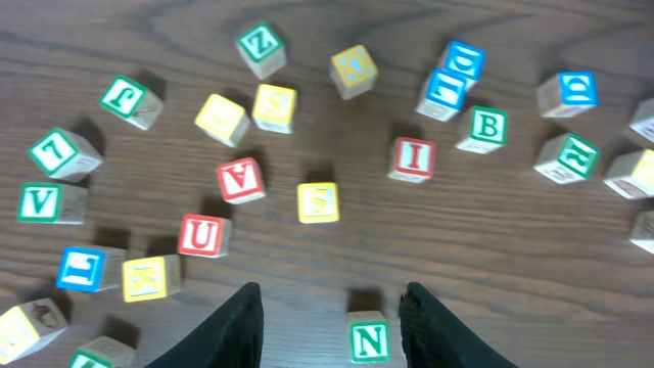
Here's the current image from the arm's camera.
Exceeds 70 millimeters in width: the yellow block located at [317, 193]? (yes/no)
=> no
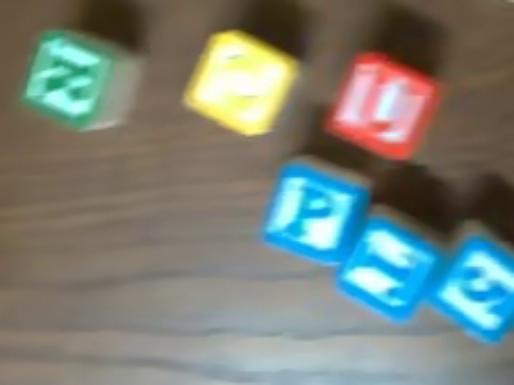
Exceeds 20 millimeters in width: the green cube located at [78, 92]? (yes/no)
=> yes
